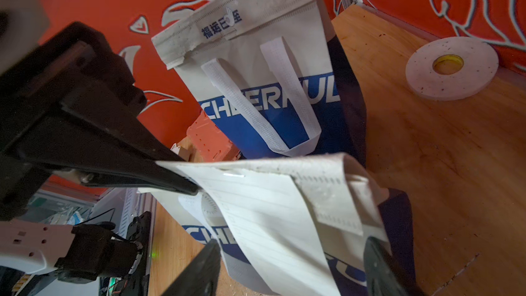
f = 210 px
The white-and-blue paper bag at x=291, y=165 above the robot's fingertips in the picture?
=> Yes
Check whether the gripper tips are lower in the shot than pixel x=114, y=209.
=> Yes
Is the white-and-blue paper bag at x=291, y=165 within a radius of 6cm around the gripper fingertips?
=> Yes
